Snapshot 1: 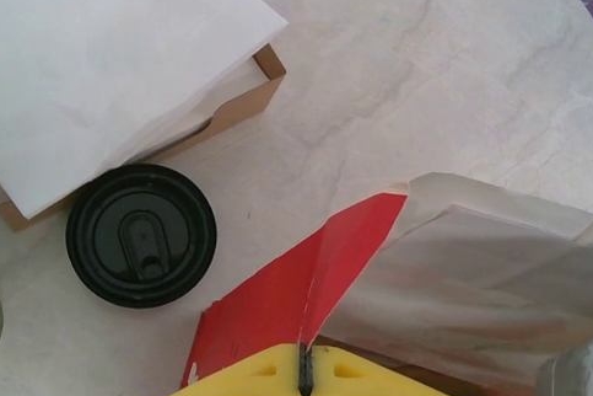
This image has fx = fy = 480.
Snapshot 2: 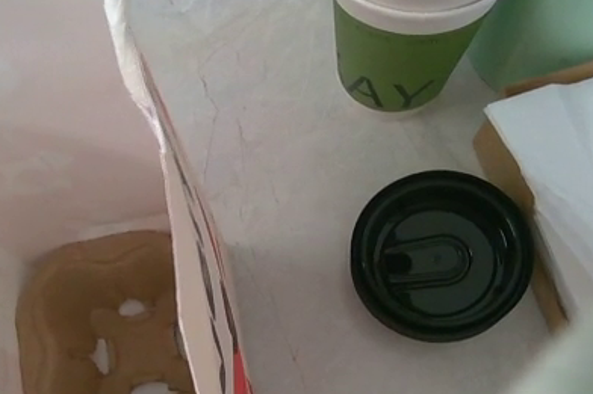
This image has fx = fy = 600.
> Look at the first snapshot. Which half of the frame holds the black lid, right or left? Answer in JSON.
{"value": "left"}
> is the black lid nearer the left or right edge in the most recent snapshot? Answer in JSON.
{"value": "right"}
